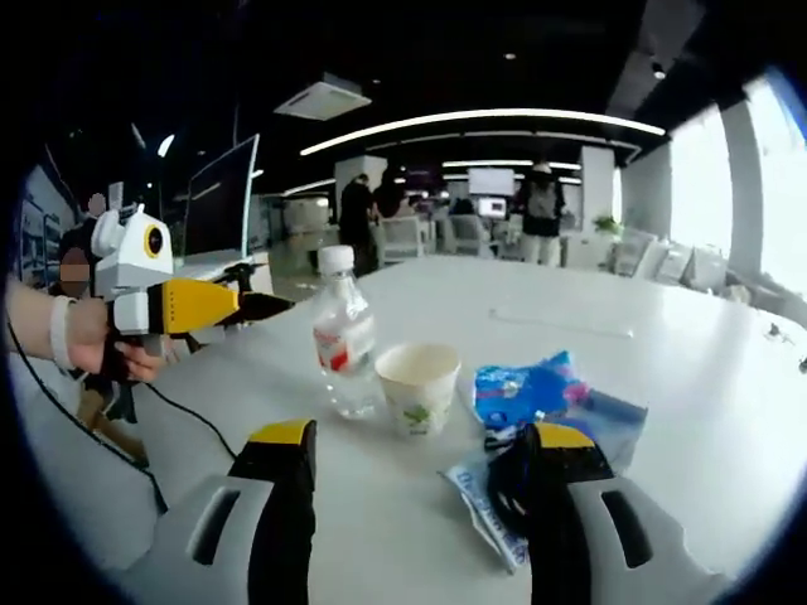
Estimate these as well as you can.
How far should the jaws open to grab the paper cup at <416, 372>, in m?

0.058 m.

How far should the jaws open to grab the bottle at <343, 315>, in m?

0.056 m.

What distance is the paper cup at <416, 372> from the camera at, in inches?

10.2 in.

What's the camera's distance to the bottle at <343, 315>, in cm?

22.7 cm.

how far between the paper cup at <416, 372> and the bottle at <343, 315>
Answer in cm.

9.1 cm.

